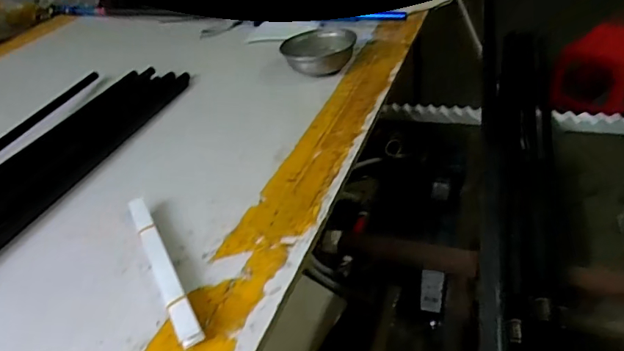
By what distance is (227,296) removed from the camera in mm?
468

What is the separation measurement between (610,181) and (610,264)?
2.201 feet

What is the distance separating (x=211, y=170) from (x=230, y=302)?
0.763 ft

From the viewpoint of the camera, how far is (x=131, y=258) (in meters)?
0.529

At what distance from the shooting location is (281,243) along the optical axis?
0.516 m

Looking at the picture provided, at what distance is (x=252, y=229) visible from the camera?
543 mm

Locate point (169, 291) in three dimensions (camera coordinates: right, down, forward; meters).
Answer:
(-0.149, 0.121, 0.470)

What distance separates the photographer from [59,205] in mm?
627

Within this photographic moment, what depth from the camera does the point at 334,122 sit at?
702 millimetres

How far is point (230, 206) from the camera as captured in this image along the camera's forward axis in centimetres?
58.1

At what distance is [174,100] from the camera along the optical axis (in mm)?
845

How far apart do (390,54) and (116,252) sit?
59.4 centimetres

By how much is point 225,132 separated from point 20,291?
0.343 m

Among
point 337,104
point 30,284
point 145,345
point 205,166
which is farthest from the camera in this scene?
point 337,104

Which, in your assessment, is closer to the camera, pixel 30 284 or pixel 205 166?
pixel 30 284

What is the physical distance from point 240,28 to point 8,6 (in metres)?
0.776

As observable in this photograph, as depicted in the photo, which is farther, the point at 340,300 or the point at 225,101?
the point at 340,300

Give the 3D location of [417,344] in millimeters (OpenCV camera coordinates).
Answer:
(246, 395, 1051)

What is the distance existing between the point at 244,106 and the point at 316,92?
0.417 ft

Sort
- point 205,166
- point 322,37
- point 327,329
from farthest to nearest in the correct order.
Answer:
point 327,329
point 322,37
point 205,166

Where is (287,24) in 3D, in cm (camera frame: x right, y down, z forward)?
(-5.9, -36.3, 108.1)

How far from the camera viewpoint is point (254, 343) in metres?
0.416

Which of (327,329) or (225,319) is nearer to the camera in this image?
(225,319)
